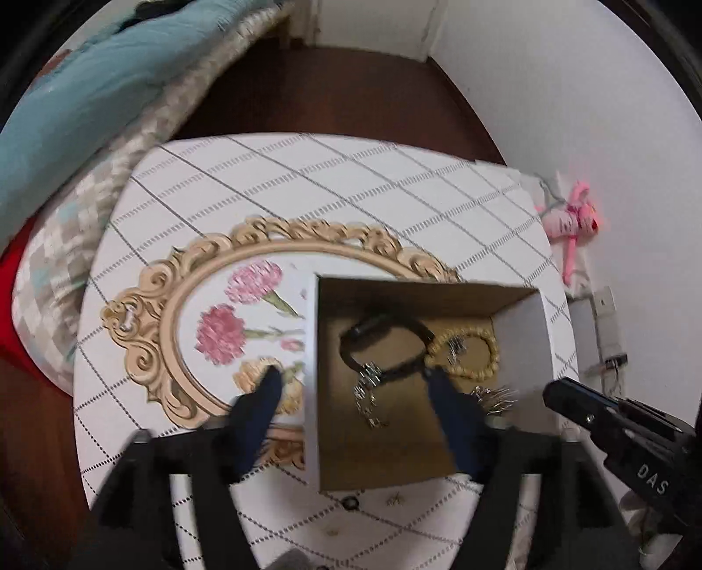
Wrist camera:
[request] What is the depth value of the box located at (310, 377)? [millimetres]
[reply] Roughly 128 millimetres.
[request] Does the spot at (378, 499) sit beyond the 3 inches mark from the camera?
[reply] Yes.
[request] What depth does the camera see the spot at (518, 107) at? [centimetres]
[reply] Roughly 76.3 centimetres.
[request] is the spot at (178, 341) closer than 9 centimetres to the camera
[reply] No.
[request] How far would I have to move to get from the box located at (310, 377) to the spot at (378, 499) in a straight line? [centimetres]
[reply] Roughly 13.4 centimetres.
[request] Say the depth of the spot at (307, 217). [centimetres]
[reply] Roughly 24.2 centimetres.
